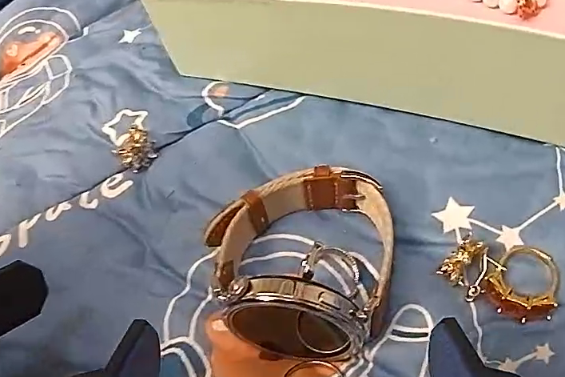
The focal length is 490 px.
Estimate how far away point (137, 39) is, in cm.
25.6
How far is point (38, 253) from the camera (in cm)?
18.1
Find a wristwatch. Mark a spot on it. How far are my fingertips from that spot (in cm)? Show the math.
Where the fingertips would meet: at (296, 332), depth ≈ 12.9 cm
Wristwatch: at (295, 317), depth ≈ 13.5 cm
Forward = object depth - fingertip depth = 13.5 - 12.9 = 0.6 cm
Right of the fingertips ≈ 0.0 cm
Down from the fingertips ≈ -0.3 cm
Total distance = √(forward² + right² + down²) = √(0.6² + 0.0² + (-0.3)²) = 0.7 cm
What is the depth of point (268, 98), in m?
0.211
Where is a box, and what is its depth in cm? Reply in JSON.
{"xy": [237, 10], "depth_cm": 18.2}
